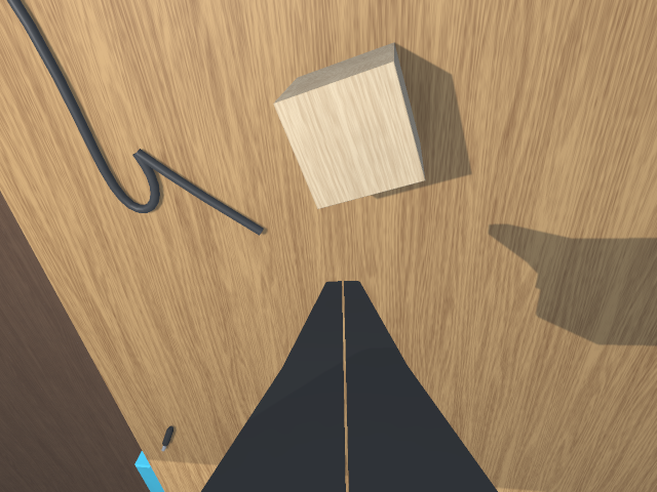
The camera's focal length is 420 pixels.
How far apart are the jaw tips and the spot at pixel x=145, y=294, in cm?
~30 cm
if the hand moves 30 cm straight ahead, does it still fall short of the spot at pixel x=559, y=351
no
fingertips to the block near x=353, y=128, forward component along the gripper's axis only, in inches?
~4 in
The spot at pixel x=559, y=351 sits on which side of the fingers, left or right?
right
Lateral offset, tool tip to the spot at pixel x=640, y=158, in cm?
right 19 cm
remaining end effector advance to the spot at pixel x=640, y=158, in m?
~0.14 m
